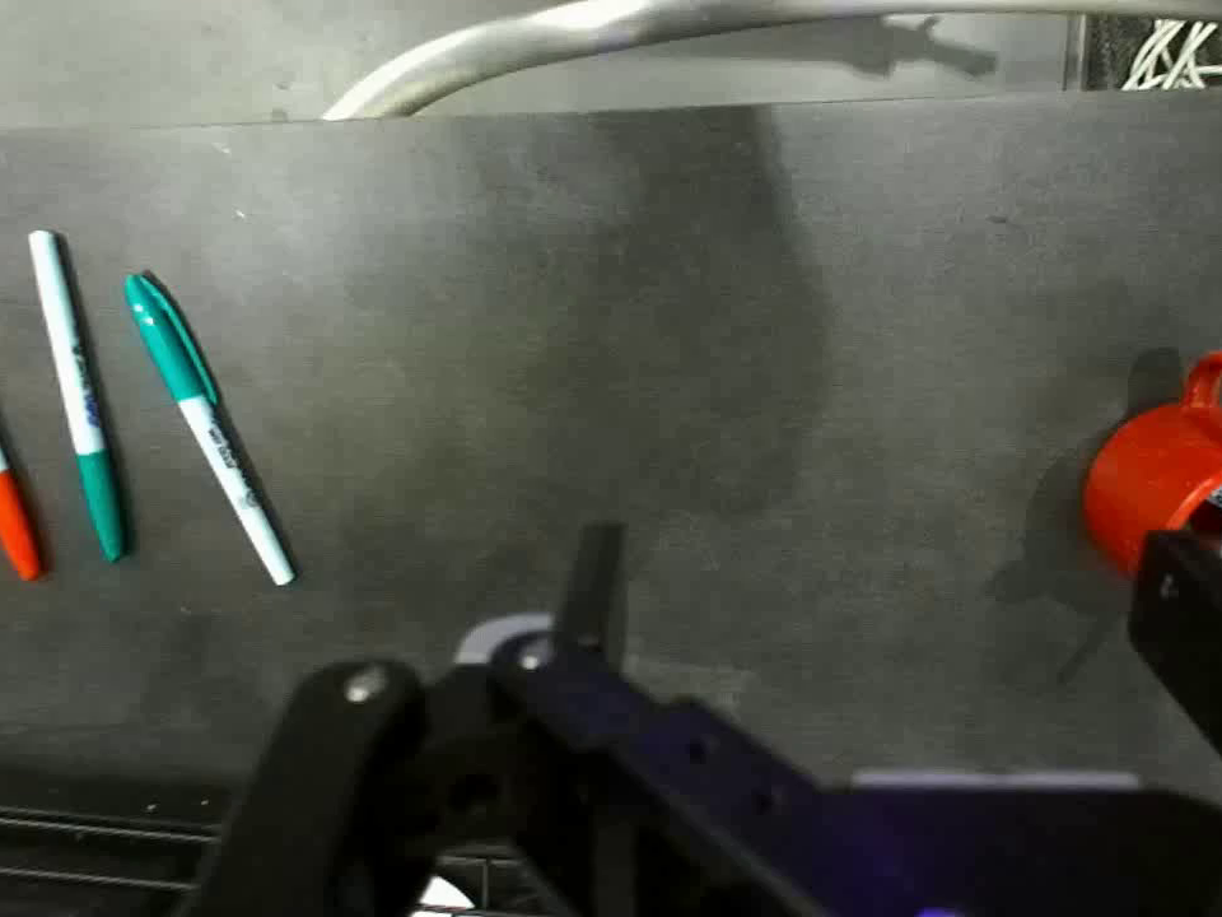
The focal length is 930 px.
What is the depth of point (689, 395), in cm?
39.0
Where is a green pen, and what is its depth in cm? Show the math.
Pixel: (96, 473)
Endpoints: (37, 230), (117, 558)
Size in the image = √((117 - 37)² + (558 - 230)²) = 338 px
Actual size ≈ 13.9 cm
Depth = focal length × actual size / size in the image = 930 × 13.9 / 338 = 38.2 cm
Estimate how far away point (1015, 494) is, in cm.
40.5
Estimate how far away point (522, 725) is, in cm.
10.8
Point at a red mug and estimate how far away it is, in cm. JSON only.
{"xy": [1176, 454], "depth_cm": 34.6}
